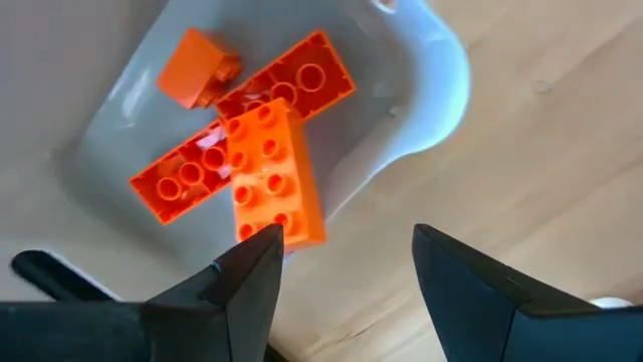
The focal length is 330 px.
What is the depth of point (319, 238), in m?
0.132
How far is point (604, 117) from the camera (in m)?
0.176
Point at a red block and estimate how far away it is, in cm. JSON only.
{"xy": [306, 76], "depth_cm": 15.5}
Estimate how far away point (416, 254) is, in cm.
10.4
